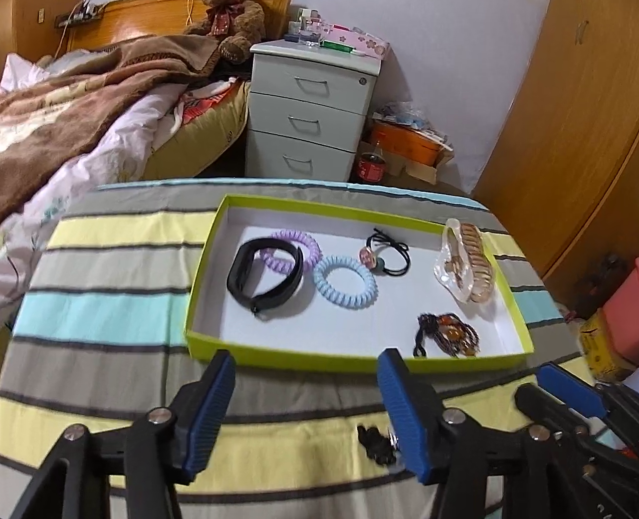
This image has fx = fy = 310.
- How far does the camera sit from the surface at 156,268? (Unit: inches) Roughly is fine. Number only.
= 9
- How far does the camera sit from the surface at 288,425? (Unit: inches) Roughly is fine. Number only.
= 7
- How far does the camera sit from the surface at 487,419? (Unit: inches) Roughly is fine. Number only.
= 8
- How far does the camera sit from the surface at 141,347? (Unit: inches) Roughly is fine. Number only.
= 7
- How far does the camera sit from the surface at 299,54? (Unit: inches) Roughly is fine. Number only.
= 31
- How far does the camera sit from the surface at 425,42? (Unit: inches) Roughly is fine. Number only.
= 40
